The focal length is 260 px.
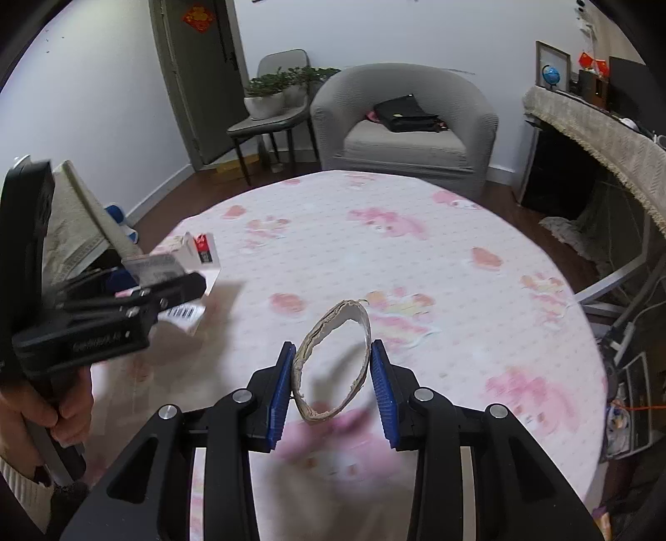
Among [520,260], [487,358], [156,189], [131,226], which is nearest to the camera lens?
[487,358]

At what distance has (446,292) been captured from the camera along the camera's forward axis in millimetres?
181

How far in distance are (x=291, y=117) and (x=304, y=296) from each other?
1.205 meters

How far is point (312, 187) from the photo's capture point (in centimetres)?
30.9

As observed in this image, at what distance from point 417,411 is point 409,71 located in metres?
1.470

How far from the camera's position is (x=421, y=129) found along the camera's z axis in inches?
35.62

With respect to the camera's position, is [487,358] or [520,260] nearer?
[487,358]

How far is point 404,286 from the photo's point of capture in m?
0.190

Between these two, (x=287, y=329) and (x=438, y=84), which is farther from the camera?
(x=438, y=84)

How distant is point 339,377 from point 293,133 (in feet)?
5.740

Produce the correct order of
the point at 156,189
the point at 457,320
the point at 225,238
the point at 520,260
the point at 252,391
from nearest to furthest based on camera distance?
the point at 252,391, the point at 457,320, the point at 520,260, the point at 225,238, the point at 156,189

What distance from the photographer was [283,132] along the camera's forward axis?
1521mm

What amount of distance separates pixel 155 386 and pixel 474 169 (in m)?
1.063

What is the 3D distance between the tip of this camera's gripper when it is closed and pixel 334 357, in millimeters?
32

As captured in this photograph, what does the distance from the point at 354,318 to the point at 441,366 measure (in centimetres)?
6.8

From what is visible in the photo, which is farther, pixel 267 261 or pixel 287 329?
pixel 267 261

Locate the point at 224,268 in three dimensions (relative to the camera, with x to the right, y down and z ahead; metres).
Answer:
(-0.103, -0.012, 0.229)

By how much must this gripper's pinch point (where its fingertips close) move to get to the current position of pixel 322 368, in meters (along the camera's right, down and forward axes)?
(-0.007, 0.019, 0.025)

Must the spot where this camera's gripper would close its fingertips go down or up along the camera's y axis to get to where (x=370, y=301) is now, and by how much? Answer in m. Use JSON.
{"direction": "up", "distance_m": 0.021}

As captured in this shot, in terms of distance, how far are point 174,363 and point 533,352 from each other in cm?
26.8

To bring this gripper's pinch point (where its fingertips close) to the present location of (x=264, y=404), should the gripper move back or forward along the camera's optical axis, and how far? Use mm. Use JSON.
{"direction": "back", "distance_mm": 47}

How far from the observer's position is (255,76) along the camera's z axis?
4.034 ft

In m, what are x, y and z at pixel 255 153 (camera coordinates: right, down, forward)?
(-0.547, -0.910, 1.610)

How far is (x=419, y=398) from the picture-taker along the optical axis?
0.075 metres

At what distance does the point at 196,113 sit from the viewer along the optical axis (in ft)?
5.679

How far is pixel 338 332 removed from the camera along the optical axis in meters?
0.171

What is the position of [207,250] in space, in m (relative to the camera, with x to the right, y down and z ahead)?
(-0.096, -0.024, 0.179)
